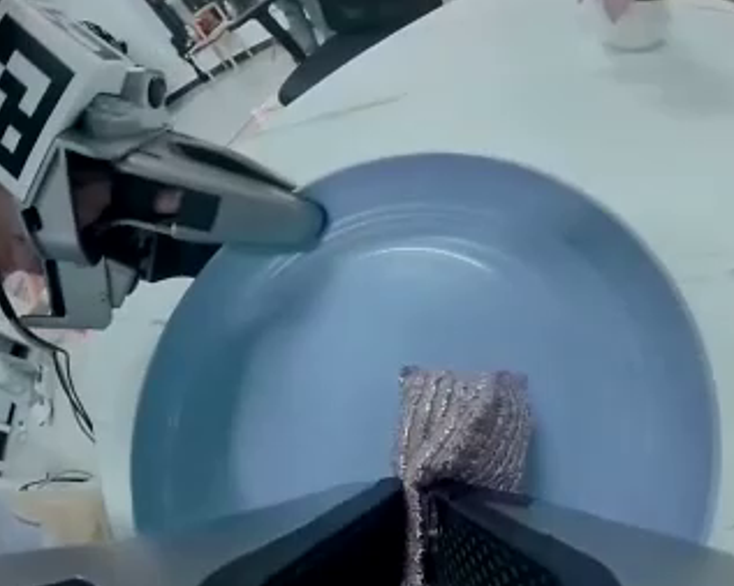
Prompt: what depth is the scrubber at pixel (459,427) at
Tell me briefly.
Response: About 10.6 cm.

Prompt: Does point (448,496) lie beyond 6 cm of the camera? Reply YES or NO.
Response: YES

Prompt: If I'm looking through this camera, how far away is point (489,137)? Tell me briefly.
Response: It's about 20.4 cm away.

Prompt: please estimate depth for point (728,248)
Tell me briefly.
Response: Its depth is about 11.1 cm.

